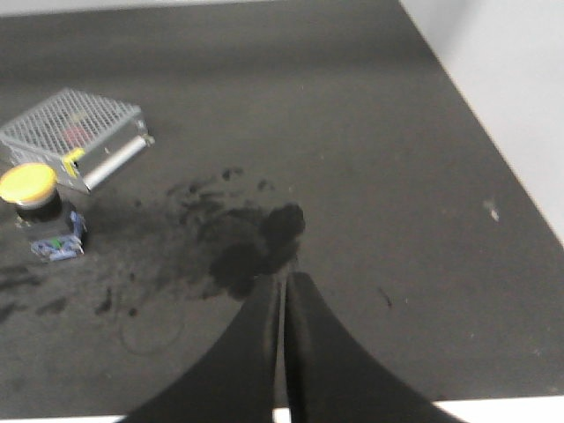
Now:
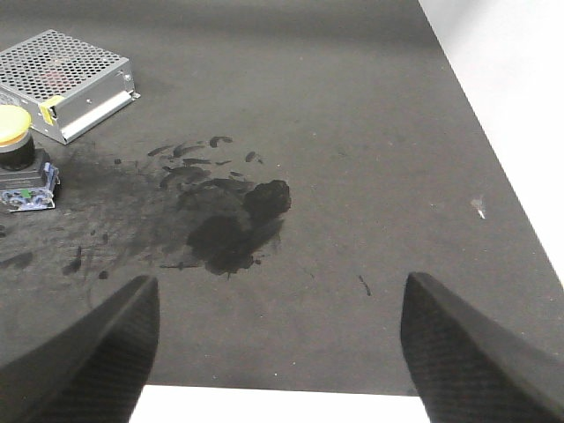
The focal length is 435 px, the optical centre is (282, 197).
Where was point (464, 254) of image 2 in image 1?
[482, 256]
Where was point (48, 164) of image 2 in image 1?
[74, 213]
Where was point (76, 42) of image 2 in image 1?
[91, 98]
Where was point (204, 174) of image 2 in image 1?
[220, 206]
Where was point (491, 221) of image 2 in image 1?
[505, 222]
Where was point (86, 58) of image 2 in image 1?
[102, 112]
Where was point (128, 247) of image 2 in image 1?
[154, 283]
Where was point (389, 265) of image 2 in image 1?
[407, 275]
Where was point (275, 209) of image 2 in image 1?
[290, 232]
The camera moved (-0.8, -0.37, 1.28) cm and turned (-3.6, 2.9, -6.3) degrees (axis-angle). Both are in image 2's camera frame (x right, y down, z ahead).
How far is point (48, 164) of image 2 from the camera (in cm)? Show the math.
In image 1: (74, 213)
Lens distortion: small
Without the rotation = (74, 213) rotated by (3.6, -2.9, 6.3) degrees = (47, 161)
Disparity in y = 161 - 164 = -3 px, too small to triangulate
Estimated depth ~ 33.3 cm
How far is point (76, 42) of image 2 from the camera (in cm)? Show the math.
In image 1: (91, 98)
Lens distortion: small
Without the rotation = (91, 98) rotated by (3.6, -2.9, 6.3) degrees = (75, 43)
Disparity in x = 75 - 76 = -1 px, too small to triangulate
Estimated depth ~ 44.9 cm
